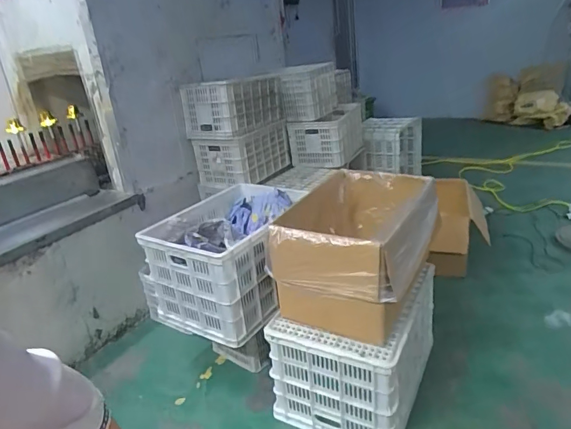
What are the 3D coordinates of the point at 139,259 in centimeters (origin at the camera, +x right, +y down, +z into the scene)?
(-74.5, 22.9, 214.4)

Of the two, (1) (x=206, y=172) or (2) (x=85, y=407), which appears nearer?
(2) (x=85, y=407)

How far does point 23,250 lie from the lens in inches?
71.20

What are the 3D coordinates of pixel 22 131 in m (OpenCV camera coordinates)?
(-1.381, -0.437, 2.210)

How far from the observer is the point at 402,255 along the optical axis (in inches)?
49.70

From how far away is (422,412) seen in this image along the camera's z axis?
1.482 m

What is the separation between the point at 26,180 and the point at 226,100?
42.55 inches

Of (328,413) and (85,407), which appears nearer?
(85,407)

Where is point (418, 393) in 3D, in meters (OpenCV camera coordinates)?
(0.500, 0.672, 1.580)

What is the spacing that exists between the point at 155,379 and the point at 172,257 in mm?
593

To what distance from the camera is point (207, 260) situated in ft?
4.913

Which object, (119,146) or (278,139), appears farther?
(278,139)

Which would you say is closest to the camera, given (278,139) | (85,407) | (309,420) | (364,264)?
(85,407)

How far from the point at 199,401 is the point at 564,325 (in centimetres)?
169.6

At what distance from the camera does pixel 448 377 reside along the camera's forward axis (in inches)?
62.62

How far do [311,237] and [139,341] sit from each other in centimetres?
122.8

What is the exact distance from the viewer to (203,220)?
6.368 ft

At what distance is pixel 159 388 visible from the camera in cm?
177.7

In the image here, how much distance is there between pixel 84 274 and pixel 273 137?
1.332 m

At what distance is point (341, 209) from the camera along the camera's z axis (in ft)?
6.072

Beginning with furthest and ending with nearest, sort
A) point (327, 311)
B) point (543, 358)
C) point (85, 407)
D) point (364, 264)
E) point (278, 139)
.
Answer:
point (278, 139) → point (543, 358) → point (327, 311) → point (364, 264) → point (85, 407)

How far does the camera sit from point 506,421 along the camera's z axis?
58.31 inches

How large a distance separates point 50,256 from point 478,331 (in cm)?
190.0
